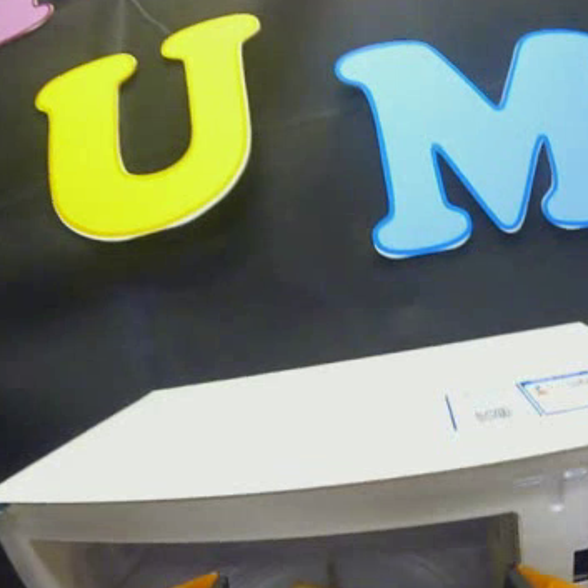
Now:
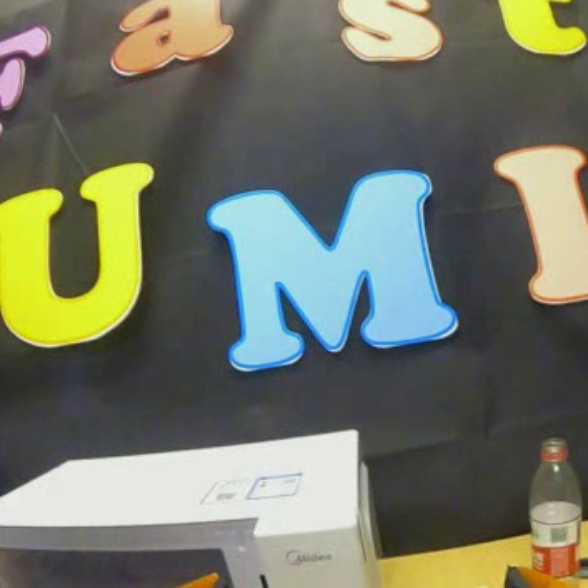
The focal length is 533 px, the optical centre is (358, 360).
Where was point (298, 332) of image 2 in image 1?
[464, 207]
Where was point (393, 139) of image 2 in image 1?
[548, 3]
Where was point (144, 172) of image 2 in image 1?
[247, 22]
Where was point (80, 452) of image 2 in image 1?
[167, 379]
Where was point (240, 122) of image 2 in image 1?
out of view
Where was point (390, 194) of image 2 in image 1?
[560, 53]
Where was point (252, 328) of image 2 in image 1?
[403, 202]
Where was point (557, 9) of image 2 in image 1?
out of view
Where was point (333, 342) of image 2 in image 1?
[509, 220]
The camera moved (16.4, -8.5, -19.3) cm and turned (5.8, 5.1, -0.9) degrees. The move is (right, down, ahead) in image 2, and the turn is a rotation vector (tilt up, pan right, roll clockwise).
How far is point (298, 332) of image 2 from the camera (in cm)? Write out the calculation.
Match in image 1: (464, 207)
Lens distortion: too large to triangulate
Estimated depth ≈ 80.8 cm
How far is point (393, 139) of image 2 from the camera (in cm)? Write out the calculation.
Match in image 1: (548, 3)
Lens distortion: too large to triangulate
Estimated depth ≈ 81.1 cm
